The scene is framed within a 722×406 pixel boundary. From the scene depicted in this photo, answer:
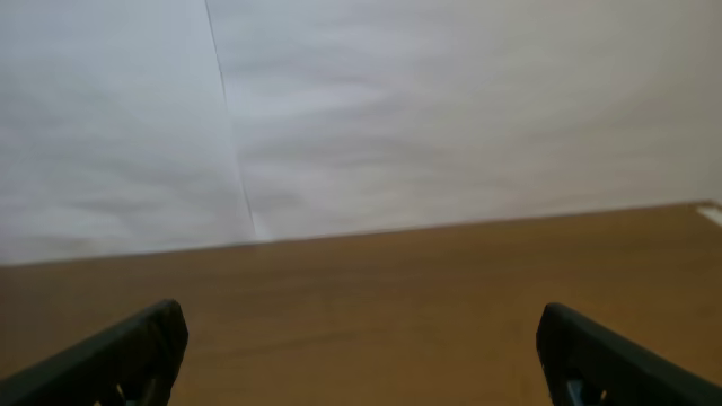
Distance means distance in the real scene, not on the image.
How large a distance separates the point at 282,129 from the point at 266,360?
36.1 centimetres

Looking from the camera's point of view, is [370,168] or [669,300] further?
[370,168]

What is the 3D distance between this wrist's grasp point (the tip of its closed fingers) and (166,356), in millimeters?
49

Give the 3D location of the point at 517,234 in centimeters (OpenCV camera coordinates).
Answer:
(25.9, 4.4, 60.5)

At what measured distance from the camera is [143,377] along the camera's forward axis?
0.085m

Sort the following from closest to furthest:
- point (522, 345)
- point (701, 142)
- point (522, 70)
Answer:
point (522, 345)
point (522, 70)
point (701, 142)

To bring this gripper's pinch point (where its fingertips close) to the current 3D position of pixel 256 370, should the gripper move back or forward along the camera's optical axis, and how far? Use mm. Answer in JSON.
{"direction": "forward", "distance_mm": 291}

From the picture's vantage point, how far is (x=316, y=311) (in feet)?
1.553

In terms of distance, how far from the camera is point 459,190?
0.640 meters

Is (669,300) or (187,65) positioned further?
(187,65)

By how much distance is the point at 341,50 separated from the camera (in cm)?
56.1

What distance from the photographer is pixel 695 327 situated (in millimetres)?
377

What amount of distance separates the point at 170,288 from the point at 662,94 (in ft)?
2.700

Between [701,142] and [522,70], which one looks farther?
[701,142]

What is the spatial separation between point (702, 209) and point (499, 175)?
338 millimetres

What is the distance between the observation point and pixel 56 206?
2.198 ft

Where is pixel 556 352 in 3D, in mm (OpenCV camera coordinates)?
(48, 35, 88)

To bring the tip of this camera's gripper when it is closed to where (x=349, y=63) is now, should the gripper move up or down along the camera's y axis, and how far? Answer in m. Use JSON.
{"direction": "up", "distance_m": 0.251}

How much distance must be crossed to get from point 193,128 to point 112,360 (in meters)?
0.606

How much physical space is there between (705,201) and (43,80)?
3.679ft

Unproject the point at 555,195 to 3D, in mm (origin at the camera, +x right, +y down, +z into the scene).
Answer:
(342, -20, 640)

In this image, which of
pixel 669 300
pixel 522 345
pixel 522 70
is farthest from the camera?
pixel 522 70

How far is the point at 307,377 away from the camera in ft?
1.228

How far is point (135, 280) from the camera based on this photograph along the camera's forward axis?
1.978ft

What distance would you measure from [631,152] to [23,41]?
3.225 ft

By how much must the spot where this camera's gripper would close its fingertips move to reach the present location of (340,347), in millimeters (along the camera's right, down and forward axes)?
(-21, 126, 309)

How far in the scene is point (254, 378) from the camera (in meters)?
0.381
